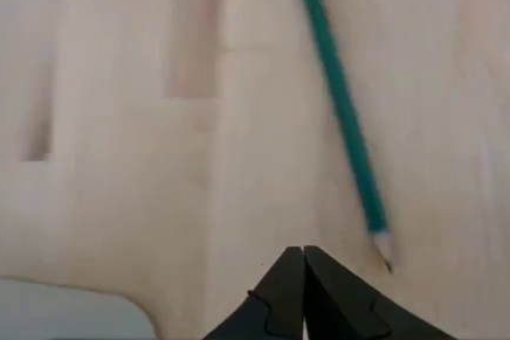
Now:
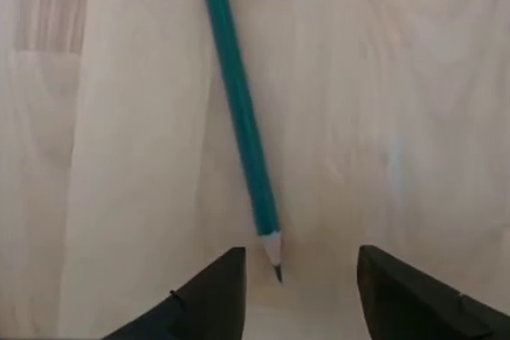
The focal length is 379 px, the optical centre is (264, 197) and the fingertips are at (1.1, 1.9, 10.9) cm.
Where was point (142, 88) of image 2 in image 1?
[267, 123]
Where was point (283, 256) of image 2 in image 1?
[394, 252]
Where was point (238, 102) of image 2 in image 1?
[347, 125]
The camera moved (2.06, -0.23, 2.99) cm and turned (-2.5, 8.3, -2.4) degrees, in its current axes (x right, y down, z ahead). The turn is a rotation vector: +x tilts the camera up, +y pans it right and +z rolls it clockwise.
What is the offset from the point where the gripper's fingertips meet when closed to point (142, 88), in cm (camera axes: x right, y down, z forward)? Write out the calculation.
Same point in image 1: (267, 123)
Lens distortion: small
Without the rotation = (267, 123) rotated by (2.5, -8.3, 2.4) degrees = (215, 104)
Shift in x = 215 − 142 = 73 px
Pixels from centre = 215 − 264 = -49 px
Depth = (focal length × move right − pixels from centre × move ahead) ÷ shift = (379 × 2.06 − (-49) × 2.99) ÷ 73 = (780.74 − (-146.51)) ÷ 73 = 927.25 ÷ 73 = 12.7 cm
Right of the camera = (x − centre x) × depth ÷ focal length = (142 − 264) × 12.7 ÷ 379 = -4.1 cm
Down from the camera = (y − centre y) × depth ÷ focal length = (88 − 197) × 12.7 ÷ 379 = -3.7 cm
From the fingertips = (right, down, depth) − fingertips = (-4.1, -3.7, 12.7) − (1.1, 1.9, 10.9) = (-5.2, -5.6, 1.8) cm
Is that point where the fingertips would close? no
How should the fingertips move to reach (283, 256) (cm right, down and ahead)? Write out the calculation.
Same point in image 1: (394, 252)
Lens distortion: small
Without the rotation = (394, 252) rotated by (2.5, -8.3, 2.4) degrees = (333, 238)
Shift in x = 333 − 283 = 50 px
Pixels from centre = 333 − 264 = 69 px
Depth = (focal length × move right − pixels from centre × move ahead) ÷ shift = (379 × 2.06 − 69 × 2.99) ÷ 50 = (780.74 − 206.31) ÷ 50 = 574.43 ÷ 50 = 11.5 cm
Right of the camera = (x − centre x) × depth ÷ focal length = (283 − 264) × 11.5 ÷ 379 = 0.6 cm
Down from the camera = (y − centre y) × depth ÷ focal length = (256 − 197) × 11.5 ÷ 379 = 1.8 cm
From the fingertips = (right, down, depth) − fingertips = (0.6, 1.8, 11.5) − (1.1, 1.9, 10.9) = (-0.5, -0.1, 0.6) cm
Is that point where the fingertips would close? maybe
